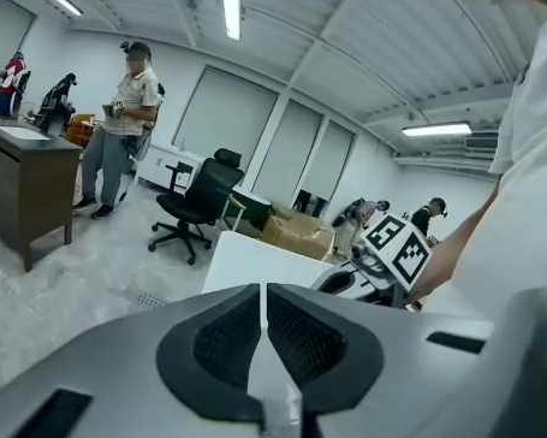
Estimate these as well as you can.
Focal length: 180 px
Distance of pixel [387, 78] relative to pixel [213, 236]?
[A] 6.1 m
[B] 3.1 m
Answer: B
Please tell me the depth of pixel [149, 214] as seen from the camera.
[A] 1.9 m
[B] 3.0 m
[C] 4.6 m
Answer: A
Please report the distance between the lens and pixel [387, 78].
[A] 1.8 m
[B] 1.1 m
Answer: A
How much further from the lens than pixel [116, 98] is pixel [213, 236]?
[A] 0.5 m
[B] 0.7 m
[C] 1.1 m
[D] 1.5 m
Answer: C
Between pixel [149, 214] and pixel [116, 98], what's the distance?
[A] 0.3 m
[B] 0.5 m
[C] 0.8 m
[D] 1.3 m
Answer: D
